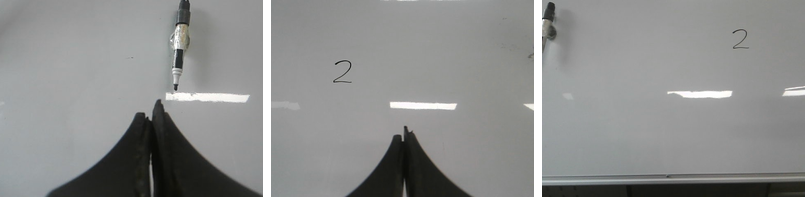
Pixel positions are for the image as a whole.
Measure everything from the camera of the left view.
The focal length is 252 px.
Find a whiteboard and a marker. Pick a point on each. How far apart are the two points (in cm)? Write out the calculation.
Whiteboard: pixel (65, 37), depth ≈ 38.5 cm
Marker: pixel (179, 42), depth ≈ 35.8 cm
Difference in the image plane ≈ 17.1 cm
Depth difference = 38.5 - 35.8 = 2.7 cm
Straight-line distance = √(difference in the image plane² + depth difference²) = √(17.1² + 2.7²) = 17.3 cm
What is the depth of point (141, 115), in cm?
13.0
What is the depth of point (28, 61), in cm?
37.7
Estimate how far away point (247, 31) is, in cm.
38.9
